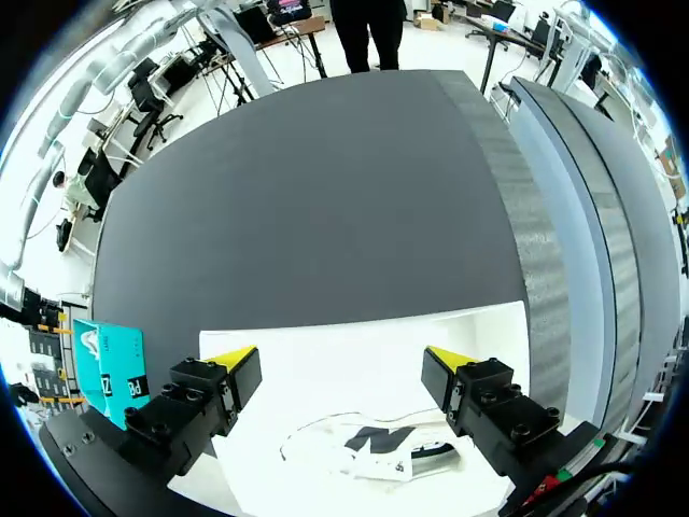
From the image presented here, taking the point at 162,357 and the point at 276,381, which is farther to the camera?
the point at 162,357

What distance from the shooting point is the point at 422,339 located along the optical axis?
31.9 centimetres

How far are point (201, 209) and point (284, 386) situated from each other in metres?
0.436

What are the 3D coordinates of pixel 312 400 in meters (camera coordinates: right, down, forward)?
(-0.048, 0.223, 0.324)

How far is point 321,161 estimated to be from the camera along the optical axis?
431 mm

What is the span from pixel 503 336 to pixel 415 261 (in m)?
0.182

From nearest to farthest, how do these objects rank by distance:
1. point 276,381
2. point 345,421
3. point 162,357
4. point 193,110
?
point 345,421
point 276,381
point 162,357
point 193,110

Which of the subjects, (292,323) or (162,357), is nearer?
(292,323)

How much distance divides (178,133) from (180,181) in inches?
101.06

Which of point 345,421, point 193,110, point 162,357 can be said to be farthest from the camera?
point 193,110

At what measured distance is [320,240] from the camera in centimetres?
38.8

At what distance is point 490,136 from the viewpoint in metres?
0.382

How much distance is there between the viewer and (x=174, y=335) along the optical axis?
399 millimetres

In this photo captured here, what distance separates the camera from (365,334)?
0.338 m

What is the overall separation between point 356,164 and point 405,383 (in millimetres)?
400

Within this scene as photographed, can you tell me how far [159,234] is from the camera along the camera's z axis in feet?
1.587

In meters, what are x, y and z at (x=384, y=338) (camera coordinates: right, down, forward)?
(0.065, 0.114, 0.331)

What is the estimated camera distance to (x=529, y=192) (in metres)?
0.339

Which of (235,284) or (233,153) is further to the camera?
(233,153)

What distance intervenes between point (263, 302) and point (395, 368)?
0.248 m

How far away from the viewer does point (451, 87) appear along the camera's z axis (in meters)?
0.436

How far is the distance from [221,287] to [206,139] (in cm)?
49.7

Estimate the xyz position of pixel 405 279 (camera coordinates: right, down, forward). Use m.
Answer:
(0.099, 0.024, 0.348)
